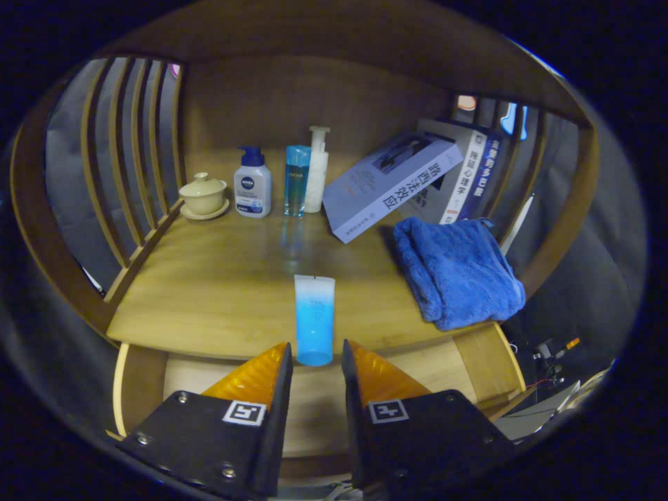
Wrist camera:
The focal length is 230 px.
From where the picture was taken, the table at (217, 292) is about 23.0 centimeters away.
Of the folded blue towel at (458, 271) and pixel (406, 223), the camera is closer to the folded blue towel at (458, 271).
Seen from the camera, pixel (364, 259) lies at a depth of 32.6 centimeters.
Looking at pixel (155, 287) and pixel (156, 184), what sits nearer the lens is pixel (155, 287).
Straight-line distance, the folded blue towel at (458, 271) to the table at (217, 292): 27.8 centimeters.
